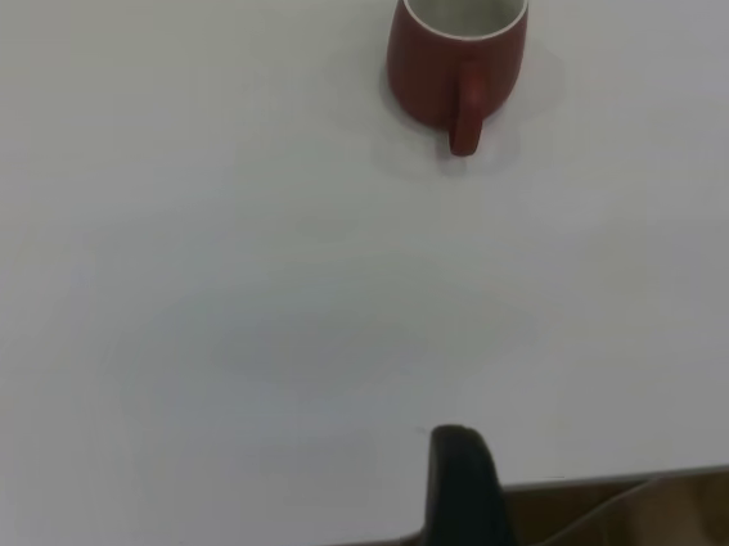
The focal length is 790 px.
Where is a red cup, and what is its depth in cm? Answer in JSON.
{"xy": [457, 55], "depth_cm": 50.0}
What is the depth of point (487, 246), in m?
0.53
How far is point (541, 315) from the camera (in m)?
0.51
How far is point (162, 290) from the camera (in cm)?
51.8
